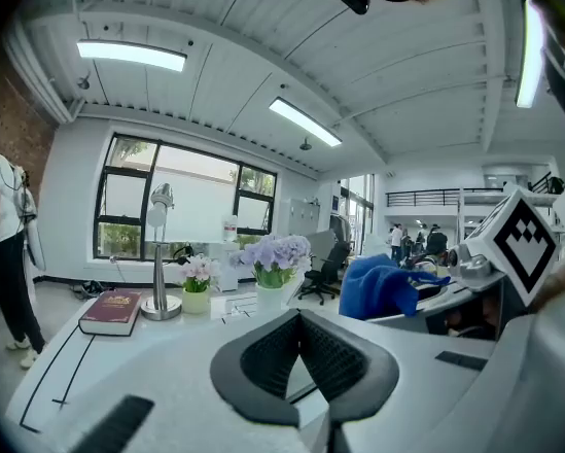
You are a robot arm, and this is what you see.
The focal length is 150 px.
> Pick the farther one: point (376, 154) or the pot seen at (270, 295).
That's point (376, 154).
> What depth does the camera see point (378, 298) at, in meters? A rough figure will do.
That's 0.11 meters.
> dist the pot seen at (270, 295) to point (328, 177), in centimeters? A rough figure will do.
About 400 centimeters.
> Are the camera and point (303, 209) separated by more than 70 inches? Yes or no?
Yes
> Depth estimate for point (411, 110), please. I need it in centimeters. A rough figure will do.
About 144 centimeters.
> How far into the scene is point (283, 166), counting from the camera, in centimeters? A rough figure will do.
361 centimeters, roughly.
